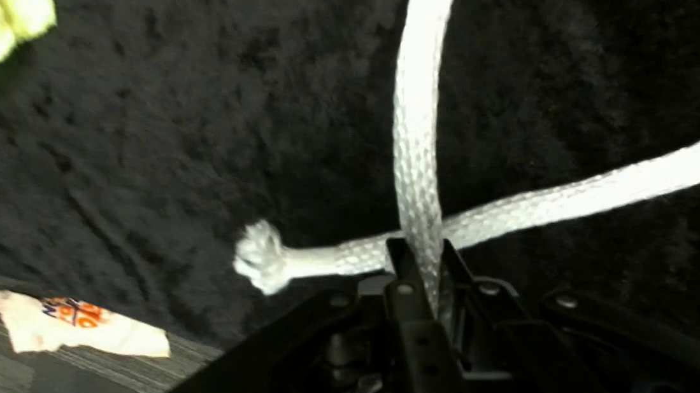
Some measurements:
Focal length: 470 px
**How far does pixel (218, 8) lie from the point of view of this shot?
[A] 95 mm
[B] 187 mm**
B

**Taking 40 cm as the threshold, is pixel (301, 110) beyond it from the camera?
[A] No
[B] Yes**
A

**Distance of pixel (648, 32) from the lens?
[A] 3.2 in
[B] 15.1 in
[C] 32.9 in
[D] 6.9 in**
D

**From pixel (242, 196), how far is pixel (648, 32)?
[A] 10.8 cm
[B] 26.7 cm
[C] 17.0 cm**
C

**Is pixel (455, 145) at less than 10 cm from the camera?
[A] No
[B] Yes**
A

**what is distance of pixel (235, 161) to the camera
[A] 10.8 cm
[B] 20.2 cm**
B

